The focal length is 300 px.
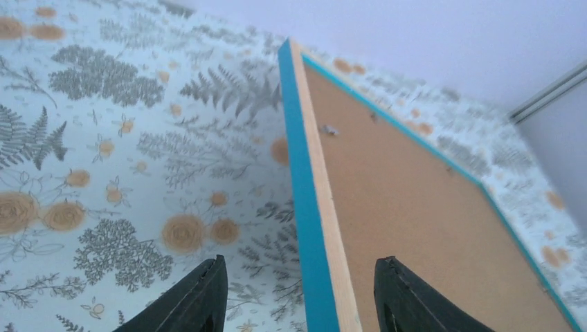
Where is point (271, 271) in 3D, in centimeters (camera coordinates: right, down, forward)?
(-2.5, 11.3, 31.7)

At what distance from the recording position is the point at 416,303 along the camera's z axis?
63 mm

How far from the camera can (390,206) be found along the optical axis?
0.24m

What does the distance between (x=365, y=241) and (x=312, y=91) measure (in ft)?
0.46

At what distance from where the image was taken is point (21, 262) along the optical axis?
242 millimetres

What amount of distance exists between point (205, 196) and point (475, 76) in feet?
2.17

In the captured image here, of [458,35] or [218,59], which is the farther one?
[458,35]

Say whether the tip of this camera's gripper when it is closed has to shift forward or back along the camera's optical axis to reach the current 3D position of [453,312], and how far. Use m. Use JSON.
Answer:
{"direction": "back", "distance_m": 0.037}

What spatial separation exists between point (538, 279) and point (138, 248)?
51.3cm

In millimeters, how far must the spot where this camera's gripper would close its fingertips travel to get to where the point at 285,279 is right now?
241

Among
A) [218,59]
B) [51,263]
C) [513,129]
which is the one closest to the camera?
[51,263]

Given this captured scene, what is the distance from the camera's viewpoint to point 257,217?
344mm

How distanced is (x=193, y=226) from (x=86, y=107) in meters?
0.18

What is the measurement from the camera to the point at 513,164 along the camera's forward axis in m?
0.64

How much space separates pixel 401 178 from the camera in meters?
0.29

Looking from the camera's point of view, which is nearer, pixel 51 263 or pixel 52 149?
pixel 51 263

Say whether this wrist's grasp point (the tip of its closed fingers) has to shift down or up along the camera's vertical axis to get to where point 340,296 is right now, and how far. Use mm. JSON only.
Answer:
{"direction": "down", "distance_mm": 25}

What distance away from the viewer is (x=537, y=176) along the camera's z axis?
64.9 centimetres

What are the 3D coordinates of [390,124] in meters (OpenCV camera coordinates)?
(0.119, -0.051, 0.373)

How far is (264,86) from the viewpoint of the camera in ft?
1.52

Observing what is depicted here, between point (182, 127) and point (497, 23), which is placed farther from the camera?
point (497, 23)

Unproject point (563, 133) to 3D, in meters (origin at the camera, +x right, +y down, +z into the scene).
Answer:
(0.627, -0.075, 0.692)

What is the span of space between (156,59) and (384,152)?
0.33 m

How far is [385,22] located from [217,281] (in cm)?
57.8

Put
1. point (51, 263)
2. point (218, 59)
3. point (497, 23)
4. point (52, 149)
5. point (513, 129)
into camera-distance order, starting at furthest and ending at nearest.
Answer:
point (513, 129)
point (497, 23)
point (218, 59)
point (52, 149)
point (51, 263)

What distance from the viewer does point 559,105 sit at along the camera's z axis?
70.7cm

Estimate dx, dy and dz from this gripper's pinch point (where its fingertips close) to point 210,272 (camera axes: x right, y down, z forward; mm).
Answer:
(-24, -5, -15)
